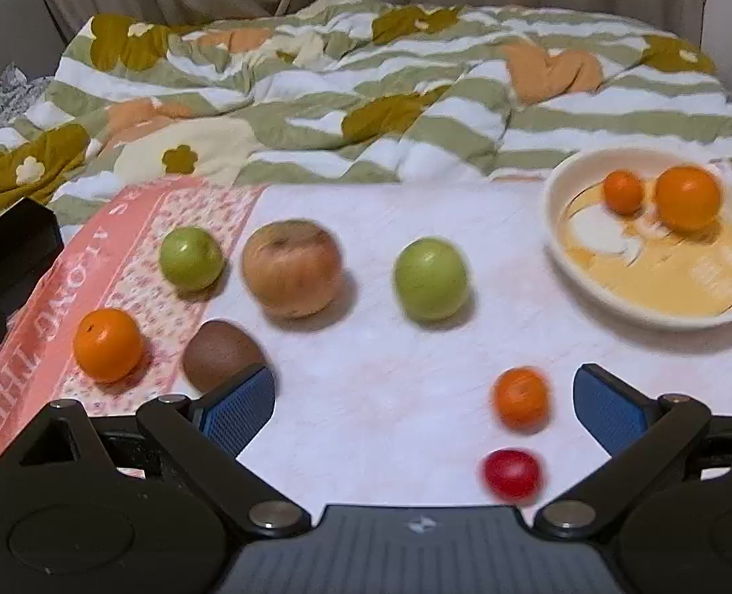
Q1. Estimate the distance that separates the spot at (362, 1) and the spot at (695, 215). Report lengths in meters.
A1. 1.181

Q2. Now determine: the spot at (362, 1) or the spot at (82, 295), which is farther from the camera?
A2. spot at (362, 1)

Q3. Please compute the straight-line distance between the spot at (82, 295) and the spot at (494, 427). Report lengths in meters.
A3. 0.373

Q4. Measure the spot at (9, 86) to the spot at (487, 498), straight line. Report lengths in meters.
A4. 1.645

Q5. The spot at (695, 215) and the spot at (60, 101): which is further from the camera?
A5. spot at (60, 101)

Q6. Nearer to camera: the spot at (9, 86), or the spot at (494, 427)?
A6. spot at (494, 427)

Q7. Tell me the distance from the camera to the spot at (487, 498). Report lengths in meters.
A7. 0.262

